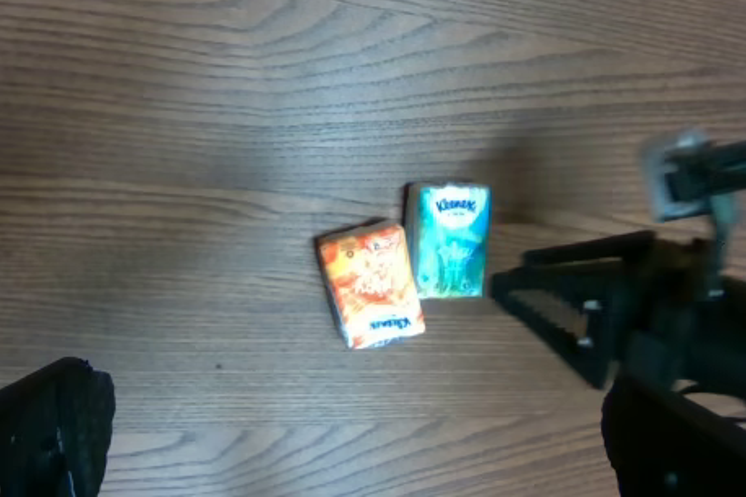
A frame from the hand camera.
Input: Could you estimate how far the teal tissue pack located at column 447, row 206 is from the fingertips of the gripper? [m] A rough figure will do. Just the number.
Output: 0.25
